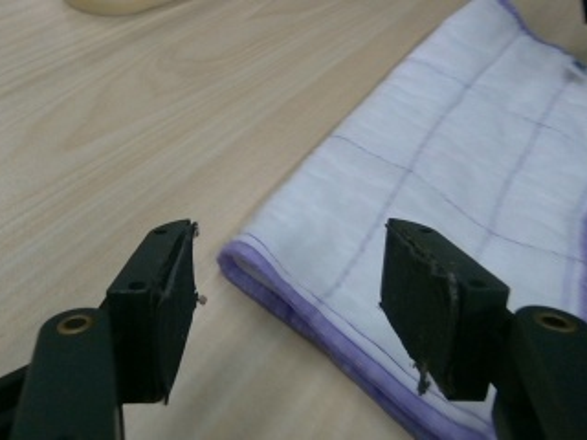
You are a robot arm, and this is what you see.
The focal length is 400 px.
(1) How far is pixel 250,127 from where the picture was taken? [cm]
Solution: Approximately 20.9 centimetres.
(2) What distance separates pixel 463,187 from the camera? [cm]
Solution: Looks like 21.4 centimetres.
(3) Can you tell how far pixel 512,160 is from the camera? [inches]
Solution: Maybe 9.2 inches.
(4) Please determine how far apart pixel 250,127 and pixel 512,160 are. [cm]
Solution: It comes to 14.8 centimetres.
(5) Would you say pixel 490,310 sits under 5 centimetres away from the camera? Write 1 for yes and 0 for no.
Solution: 0
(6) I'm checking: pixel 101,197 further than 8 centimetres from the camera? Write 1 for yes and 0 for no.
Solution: 1
